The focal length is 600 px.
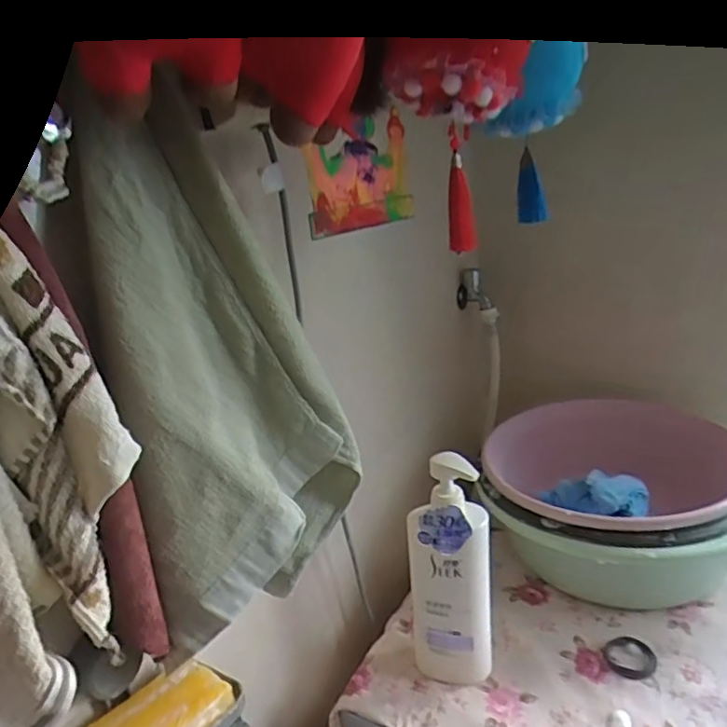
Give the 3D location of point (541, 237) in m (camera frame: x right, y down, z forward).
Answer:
(0.286, -0.203, 0.969)

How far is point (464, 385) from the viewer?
3.688 feet

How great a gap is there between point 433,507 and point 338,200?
0.378m

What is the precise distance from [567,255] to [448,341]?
0.250 m

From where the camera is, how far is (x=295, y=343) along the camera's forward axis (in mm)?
501

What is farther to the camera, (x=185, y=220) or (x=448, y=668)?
(x=448, y=668)

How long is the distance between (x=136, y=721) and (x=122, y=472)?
9.29 inches

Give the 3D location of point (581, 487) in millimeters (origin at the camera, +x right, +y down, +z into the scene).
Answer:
(313, 179, 868)

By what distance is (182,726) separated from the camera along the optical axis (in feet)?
1.568

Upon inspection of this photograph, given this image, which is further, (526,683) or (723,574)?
(723,574)

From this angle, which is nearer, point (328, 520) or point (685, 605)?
point (328, 520)

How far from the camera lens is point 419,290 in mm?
1005

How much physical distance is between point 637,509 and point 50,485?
2.357ft

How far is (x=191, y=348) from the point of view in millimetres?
463

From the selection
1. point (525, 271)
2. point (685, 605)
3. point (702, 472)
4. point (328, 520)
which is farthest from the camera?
point (525, 271)

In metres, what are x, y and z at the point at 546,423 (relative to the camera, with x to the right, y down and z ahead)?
(0.299, 0.098, 0.986)

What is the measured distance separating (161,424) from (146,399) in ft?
0.070

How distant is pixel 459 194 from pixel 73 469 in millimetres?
371

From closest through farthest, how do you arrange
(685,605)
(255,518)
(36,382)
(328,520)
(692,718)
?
1. (36,382)
2. (255,518)
3. (328,520)
4. (692,718)
5. (685,605)

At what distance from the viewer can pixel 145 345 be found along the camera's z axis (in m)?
0.440

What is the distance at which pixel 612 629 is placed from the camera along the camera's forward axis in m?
0.738

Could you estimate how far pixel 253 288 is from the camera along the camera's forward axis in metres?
0.483

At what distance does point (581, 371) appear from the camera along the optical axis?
1465 mm
